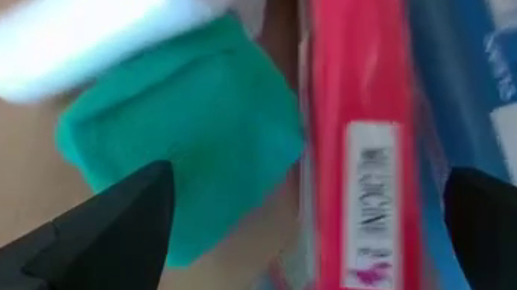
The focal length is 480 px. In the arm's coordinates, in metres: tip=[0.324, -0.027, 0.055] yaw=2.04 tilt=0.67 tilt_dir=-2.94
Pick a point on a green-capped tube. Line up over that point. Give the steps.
Green-capped tube: pixel (182, 130)
Where the gripper would land: (310, 182)
Offset right in the image ≈ -0.029 m
Offset up in the image ≈ 0.012 m
Image right, in the arm's axes = (cos(yaw), sin(yaw)) = (cos(2.04), sin(2.04)) = (-0.452, 0.892)
Image up, in the arm's axes = (-sin(yaw), cos(yaw)) = (-0.892, -0.452)
Move = offset right × image right + offset up × image up = -0.029 × (-0.452, 0.892) + 0.012 × (-0.892, -0.452) = (0.002, -0.031) m
Goal = tip + move = (0.324, -0.027) + (0.002, -0.031) = (0.326, -0.058) m
Length of the move = √(0.002² + (-0.031)²) = 0.031 m
Lined up to begin with (within 0.02 m)? 0.031 ≥ 0.02, so no
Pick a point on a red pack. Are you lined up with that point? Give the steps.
Red pack: pixel (359, 95)
Where the gripper would land: (310, 182)
Offset right in the image ≈ 0.004 m
Offset up in the image ≈ 0.015 m
Image right, in the arm's axes = (cos(yaw), sin(yaw)) = (cos(2.04), sin(2.04)) = (-0.452, 0.892)
Image up, in the arm's axes = (-sin(yaw), cos(yaw)) = (-0.892, -0.452)
Move = offset right × image right + offset up × image up = 0.004 × (-0.452, 0.892) + 0.015 × (-0.892, -0.452) = (-0.015, -0.003) m
Goal = tip + move = (0.324, -0.027) + (-0.015, -0.003) = (0.309, -0.030) m
Length of the move = √((-0.015)² + (-0.003)²) = 0.015 m
Lined up (within 0.02 m)? 0.015 < 0.02, so yes
